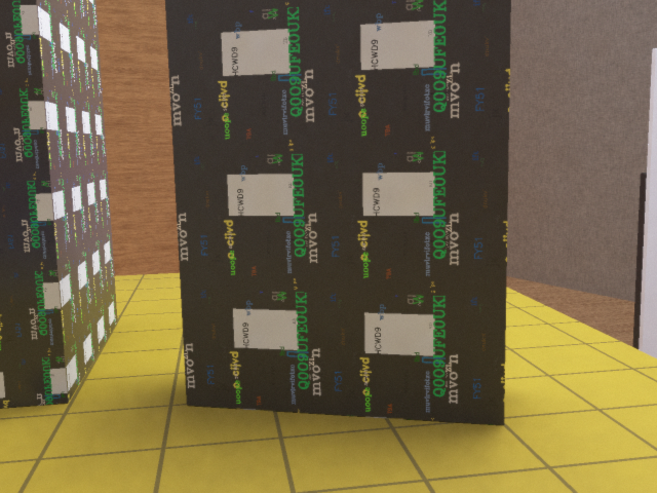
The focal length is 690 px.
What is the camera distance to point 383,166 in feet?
1.17

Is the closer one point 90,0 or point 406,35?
point 406,35

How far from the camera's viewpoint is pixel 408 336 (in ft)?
1.20

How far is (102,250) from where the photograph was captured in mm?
542

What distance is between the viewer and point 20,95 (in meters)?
0.38

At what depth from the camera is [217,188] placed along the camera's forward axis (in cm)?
37.8

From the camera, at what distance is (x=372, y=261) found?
1.198 ft

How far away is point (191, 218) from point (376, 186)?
105 millimetres

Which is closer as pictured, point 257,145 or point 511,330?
point 257,145

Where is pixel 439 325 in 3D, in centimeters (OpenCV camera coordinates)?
(5.9, 4.1, 36.2)

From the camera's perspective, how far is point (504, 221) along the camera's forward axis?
1.140ft

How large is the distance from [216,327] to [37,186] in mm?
128

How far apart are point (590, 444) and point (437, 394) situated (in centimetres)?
7.9

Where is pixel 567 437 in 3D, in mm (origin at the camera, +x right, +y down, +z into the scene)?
(121, 96, 348)

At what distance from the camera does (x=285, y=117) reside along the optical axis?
364 mm

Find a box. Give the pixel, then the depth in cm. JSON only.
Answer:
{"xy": [343, 204], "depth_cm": 36.4}

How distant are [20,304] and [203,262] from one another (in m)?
0.11
